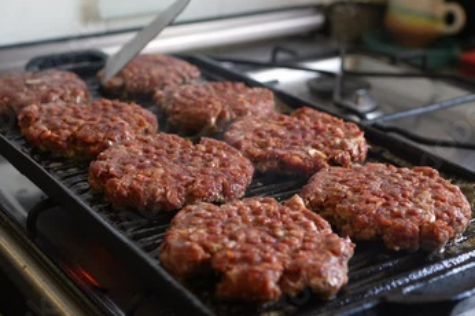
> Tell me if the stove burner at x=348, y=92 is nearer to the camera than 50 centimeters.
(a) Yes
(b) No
b
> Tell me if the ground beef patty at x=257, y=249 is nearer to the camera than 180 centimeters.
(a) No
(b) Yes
b
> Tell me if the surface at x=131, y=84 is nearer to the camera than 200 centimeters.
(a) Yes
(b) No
a
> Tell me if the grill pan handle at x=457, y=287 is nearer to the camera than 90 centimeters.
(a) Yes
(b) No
a
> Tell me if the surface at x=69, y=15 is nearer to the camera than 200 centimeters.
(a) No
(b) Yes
b
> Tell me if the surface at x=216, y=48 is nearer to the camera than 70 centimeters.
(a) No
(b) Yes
a
